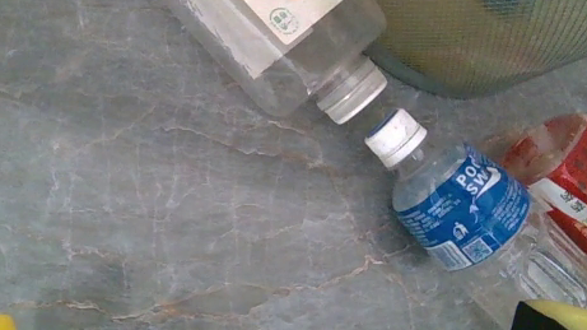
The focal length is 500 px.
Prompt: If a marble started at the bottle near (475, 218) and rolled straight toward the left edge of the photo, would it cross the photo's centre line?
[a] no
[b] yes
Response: [b] yes

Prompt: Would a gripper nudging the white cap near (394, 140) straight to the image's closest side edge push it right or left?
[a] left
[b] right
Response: [b] right

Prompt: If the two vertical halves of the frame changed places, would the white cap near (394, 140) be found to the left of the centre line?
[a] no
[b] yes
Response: [b] yes

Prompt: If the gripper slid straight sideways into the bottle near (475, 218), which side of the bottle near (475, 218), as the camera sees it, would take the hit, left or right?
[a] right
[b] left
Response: [b] left

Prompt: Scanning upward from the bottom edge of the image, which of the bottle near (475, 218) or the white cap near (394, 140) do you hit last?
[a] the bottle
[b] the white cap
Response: [b] the white cap

